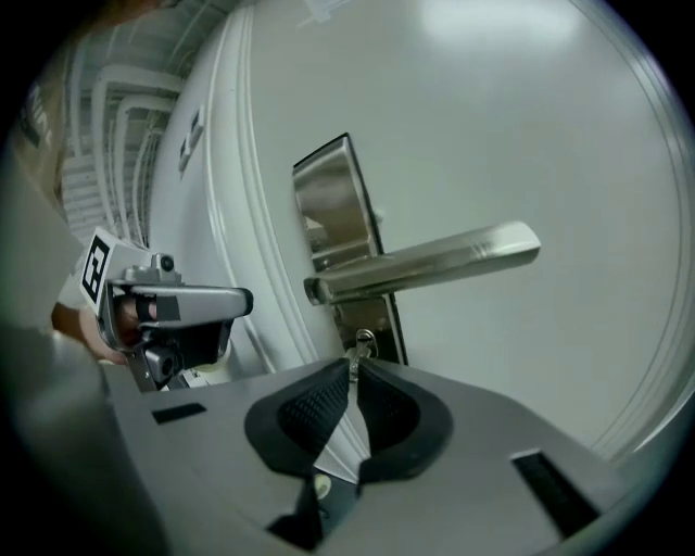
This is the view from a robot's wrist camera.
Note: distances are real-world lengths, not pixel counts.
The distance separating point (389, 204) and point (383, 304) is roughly 8.8 cm.
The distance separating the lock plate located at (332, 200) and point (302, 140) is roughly 9.0 cm.
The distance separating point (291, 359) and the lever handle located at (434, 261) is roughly 25.5 cm.
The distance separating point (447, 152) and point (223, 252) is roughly 30.3 cm.
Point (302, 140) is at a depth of 14.7 cm.
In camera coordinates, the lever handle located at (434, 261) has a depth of 6.7 cm.
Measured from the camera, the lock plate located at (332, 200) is 14.1 cm away.
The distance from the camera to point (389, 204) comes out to 13.0 cm.
